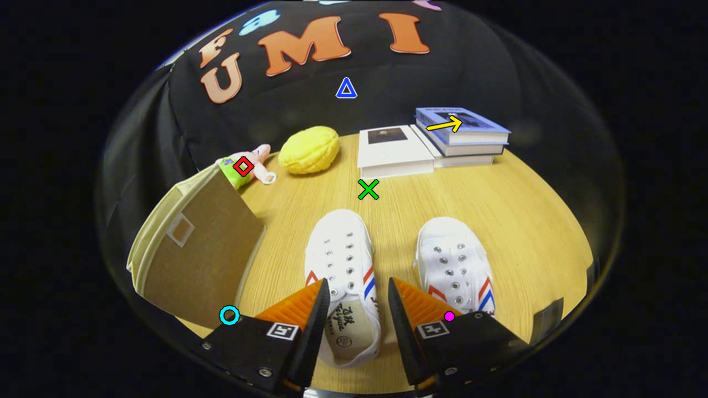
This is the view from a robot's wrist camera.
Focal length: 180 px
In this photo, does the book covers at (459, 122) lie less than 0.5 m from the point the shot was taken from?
Yes.
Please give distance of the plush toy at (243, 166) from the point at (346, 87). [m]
Approximately 0.491 m.
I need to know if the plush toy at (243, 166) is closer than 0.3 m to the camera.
No.
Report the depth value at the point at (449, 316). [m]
Approximately 0.078 m.
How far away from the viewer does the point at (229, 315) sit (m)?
Approximately 0.165 m.
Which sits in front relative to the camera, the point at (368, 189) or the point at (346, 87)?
The point at (368, 189).
